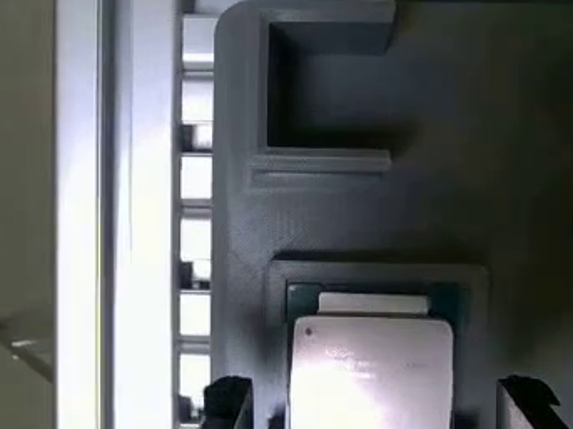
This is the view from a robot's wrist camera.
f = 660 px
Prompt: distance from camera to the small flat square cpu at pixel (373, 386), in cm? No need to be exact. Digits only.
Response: 17

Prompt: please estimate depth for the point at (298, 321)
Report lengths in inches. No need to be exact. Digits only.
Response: 7

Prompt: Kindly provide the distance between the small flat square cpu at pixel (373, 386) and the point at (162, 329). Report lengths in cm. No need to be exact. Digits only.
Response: 7

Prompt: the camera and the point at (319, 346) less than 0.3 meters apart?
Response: yes

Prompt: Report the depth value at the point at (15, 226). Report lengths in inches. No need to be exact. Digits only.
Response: 43

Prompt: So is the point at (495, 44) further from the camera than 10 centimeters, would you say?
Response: yes

